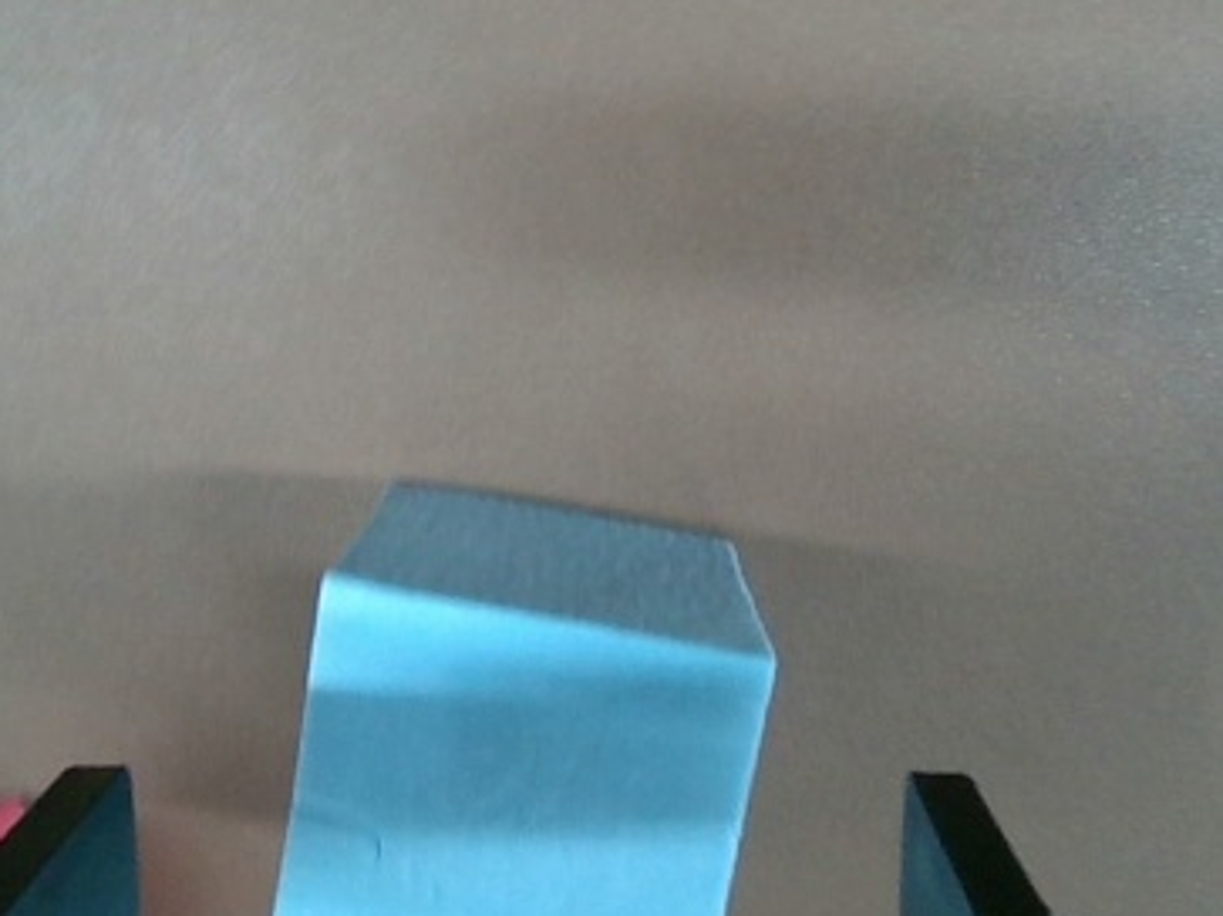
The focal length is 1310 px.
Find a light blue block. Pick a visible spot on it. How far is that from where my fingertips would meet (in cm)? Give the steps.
Where the fingertips would meet: pixel (518, 847), depth: about 16.4 cm
Light blue block: pixel (540, 678), depth: about 16.9 cm
Forward = object depth - fingertip depth = 16.9 - 16.4 = 0.5 cm
Right of the fingertips: about 0.3 cm
Down from the fingertips: about -2.0 cm
Total distance = sqrt(forward^2 + right^2 + down^2) = sqrt(0.5^2 + 0.3^2 + (-2.0)^2) = 2.1 cm
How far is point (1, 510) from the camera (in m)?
0.224
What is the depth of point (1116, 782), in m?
0.236
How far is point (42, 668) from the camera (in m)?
0.228
